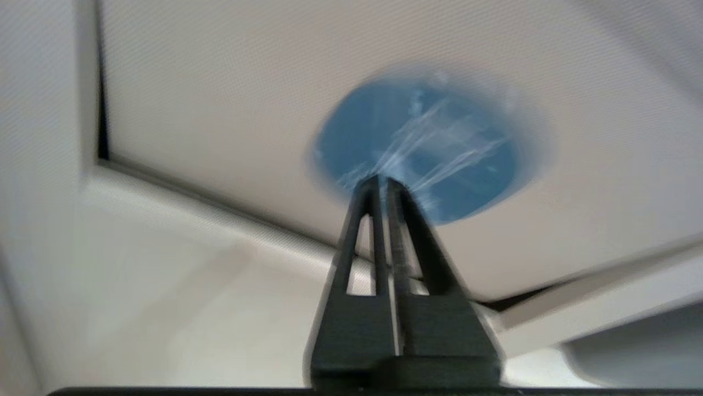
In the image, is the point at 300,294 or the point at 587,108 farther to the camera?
the point at 300,294

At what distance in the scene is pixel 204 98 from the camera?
0.17 metres

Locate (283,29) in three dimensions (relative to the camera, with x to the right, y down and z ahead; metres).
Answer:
(-0.026, -0.067, 0.139)

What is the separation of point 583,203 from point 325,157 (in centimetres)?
13.3

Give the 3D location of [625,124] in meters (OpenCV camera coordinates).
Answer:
(0.122, -0.035, 0.159)

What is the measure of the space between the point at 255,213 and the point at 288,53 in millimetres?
114

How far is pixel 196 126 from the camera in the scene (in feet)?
0.60

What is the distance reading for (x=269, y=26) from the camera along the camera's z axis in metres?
0.14

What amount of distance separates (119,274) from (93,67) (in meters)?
0.18

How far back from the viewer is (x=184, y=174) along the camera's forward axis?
0.21 m

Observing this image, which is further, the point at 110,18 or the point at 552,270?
the point at 552,270

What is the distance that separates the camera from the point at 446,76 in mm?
136

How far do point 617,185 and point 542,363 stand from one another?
0.37 metres

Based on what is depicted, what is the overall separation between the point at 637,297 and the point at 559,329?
0.05 m

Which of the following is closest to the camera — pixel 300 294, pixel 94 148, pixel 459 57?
pixel 459 57

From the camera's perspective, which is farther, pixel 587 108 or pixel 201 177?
pixel 201 177

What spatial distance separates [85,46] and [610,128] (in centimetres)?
23.0

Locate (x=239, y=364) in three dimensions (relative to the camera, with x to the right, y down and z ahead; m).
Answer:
(-0.140, 0.202, 0.447)

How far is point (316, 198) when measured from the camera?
20.0 centimetres

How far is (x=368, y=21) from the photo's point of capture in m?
0.13

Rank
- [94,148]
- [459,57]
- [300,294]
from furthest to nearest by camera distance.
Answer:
1. [300,294]
2. [94,148]
3. [459,57]

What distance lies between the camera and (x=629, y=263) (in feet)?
0.72

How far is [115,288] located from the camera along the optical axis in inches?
11.71
